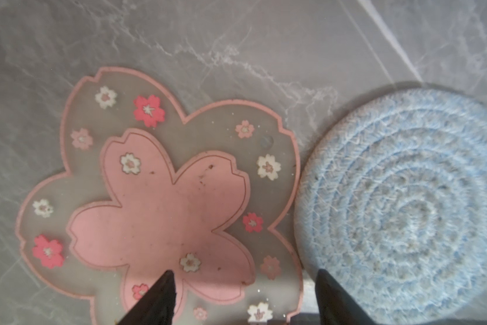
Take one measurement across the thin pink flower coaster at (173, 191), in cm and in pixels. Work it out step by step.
Real span ≈ 14.0 cm
Edges: (40, 183), (294, 251)
Span in the image = √((294 − 40)² + (251 − 183)²) = 263 px
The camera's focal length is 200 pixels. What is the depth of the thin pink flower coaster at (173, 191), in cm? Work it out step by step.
Distance from the camera = focal length × real span ÷ span in the image = 200 × 14.0 ÷ 263 = 10.6 cm
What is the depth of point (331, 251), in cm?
9.9
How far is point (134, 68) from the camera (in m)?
0.10
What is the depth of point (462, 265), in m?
0.10
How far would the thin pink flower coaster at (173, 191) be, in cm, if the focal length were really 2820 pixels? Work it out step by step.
Distance from the camera = focal length × real span ÷ span in the image = 2820 × 14.0 ÷ 263 = 150.1 cm
